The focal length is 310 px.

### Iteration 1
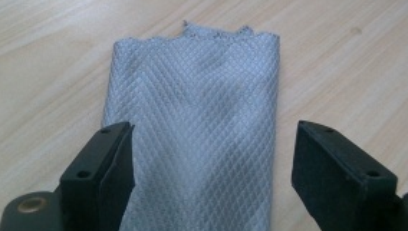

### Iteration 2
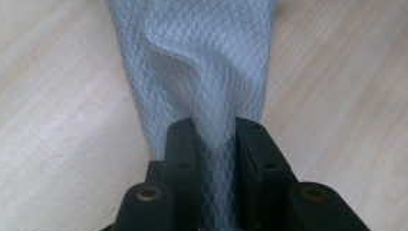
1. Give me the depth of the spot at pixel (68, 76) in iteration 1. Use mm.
155
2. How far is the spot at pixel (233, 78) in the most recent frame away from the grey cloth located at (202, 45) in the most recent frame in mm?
14
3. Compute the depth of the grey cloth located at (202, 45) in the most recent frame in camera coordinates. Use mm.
92
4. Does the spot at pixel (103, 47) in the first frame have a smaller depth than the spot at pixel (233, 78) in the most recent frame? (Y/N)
N.
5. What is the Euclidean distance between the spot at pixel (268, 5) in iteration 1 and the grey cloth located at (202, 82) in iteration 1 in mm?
79
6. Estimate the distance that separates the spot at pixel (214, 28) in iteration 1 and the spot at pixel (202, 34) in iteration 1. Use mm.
15
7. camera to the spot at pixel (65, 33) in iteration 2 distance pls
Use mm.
122
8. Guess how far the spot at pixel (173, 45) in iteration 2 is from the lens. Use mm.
89
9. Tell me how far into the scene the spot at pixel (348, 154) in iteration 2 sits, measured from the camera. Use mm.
142
